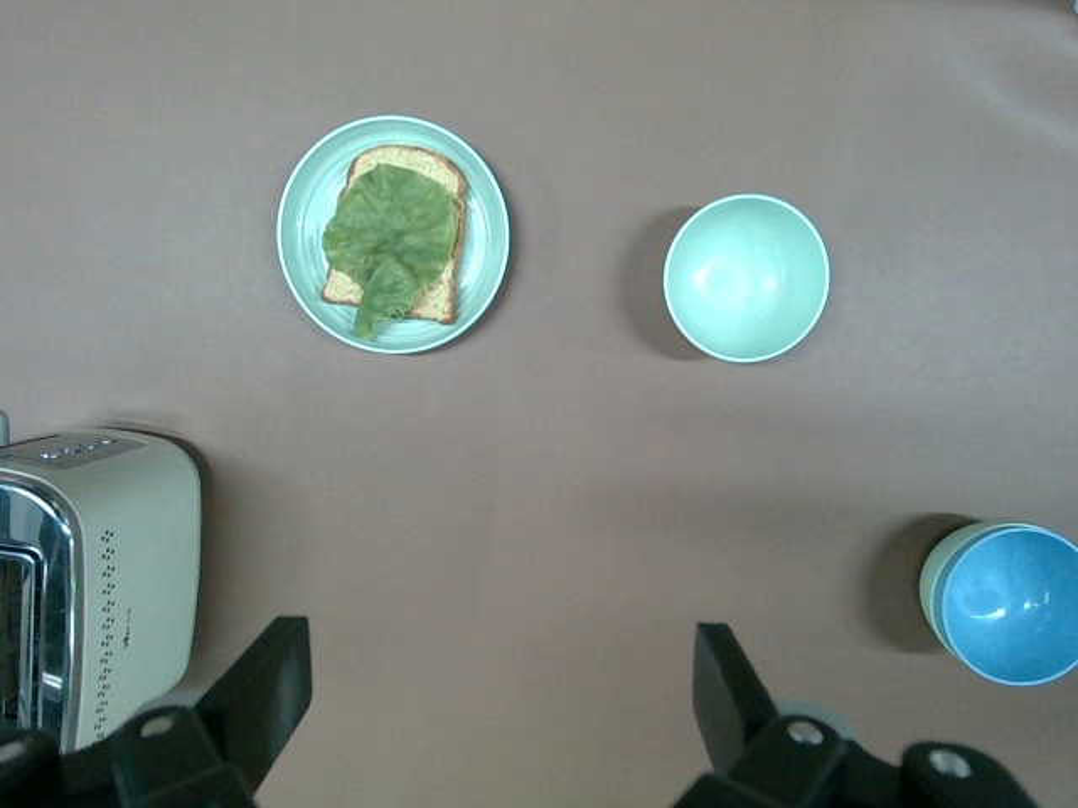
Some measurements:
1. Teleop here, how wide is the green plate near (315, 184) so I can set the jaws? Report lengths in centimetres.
~20.1 cm
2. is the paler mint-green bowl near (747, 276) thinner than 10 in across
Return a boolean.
True
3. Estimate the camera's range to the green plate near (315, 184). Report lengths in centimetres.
~56.5 cm
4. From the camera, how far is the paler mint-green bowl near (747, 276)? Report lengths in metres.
~0.573 m
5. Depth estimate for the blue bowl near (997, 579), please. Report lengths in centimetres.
~59.1 cm
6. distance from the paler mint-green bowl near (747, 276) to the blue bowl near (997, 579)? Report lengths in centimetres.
~36.1 cm
